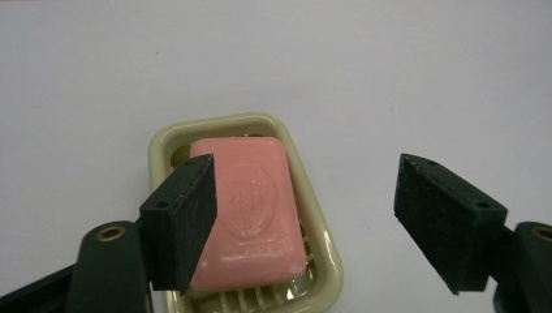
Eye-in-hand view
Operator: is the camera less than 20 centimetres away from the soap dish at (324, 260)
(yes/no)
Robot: yes
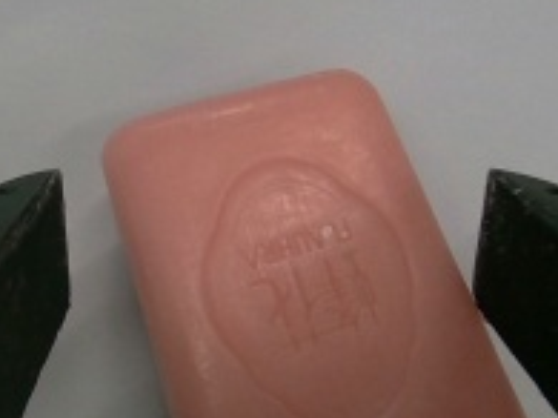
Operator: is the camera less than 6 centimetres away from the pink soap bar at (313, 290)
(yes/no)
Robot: no
